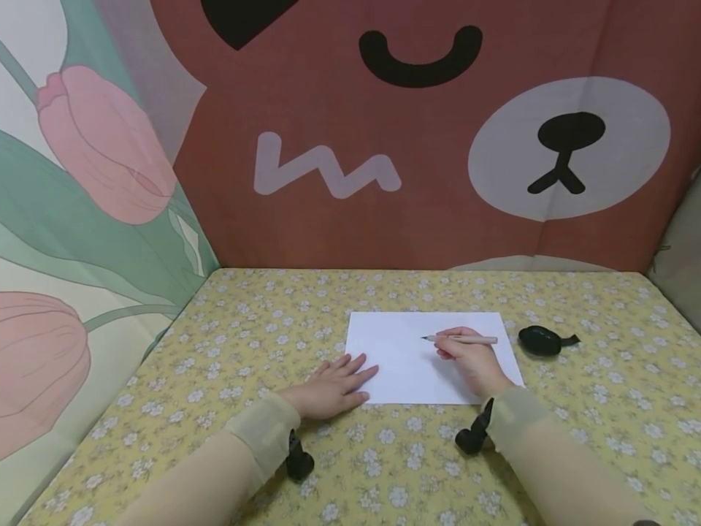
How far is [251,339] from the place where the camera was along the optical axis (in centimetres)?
67.7

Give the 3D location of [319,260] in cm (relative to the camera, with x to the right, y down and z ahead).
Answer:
(-7.1, -0.8, 82.0)

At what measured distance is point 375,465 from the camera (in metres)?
0.461

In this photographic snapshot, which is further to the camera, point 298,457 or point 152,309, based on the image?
point 152,309

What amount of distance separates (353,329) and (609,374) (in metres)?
0.447

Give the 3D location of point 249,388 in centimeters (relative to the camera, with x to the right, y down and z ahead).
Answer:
(-16.4, 23.0, 58.6)

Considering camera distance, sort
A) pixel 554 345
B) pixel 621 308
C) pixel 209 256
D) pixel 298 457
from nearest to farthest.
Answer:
pixel 298 457
pixel 554 345
pixel 621 308
pixel 209 256

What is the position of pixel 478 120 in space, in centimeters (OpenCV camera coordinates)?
(22.2, -27.4, 57.7)

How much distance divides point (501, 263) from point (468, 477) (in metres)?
0.487

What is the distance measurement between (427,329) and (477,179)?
0.332m

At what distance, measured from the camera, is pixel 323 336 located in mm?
663

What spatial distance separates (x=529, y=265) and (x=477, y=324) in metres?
0.233

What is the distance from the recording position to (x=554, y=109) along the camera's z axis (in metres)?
0.542

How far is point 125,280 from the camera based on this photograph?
2.073ft

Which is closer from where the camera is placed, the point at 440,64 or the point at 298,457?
the point at 298,457

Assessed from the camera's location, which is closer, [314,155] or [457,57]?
[457,57]

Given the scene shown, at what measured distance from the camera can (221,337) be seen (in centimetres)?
69.0

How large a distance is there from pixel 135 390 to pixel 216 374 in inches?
5.05

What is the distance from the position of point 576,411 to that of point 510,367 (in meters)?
0.112

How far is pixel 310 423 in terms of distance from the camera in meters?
0.516

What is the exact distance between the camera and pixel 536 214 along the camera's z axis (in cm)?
66.5

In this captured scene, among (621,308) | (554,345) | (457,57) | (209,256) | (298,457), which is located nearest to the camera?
(298,457)

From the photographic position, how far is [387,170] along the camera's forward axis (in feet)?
2.137
